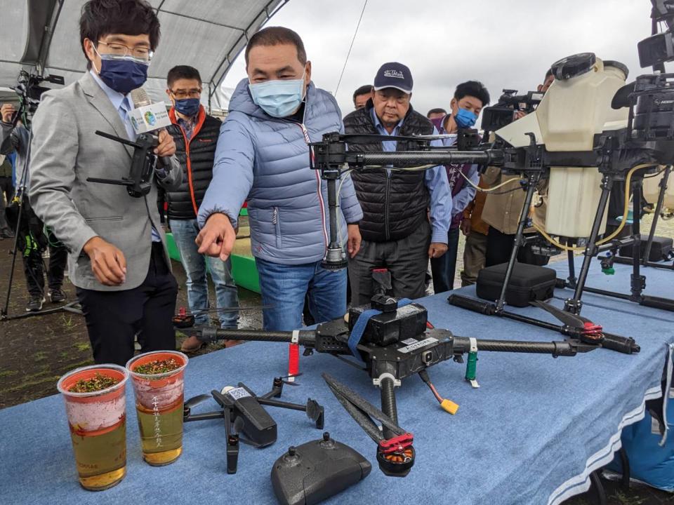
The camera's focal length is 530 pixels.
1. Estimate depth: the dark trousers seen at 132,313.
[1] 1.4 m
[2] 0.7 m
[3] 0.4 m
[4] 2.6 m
[1] 1.4 m
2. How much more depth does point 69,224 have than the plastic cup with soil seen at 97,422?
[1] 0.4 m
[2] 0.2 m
[1] 0.4 m
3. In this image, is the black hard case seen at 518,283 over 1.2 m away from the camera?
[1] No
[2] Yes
[2] Yes
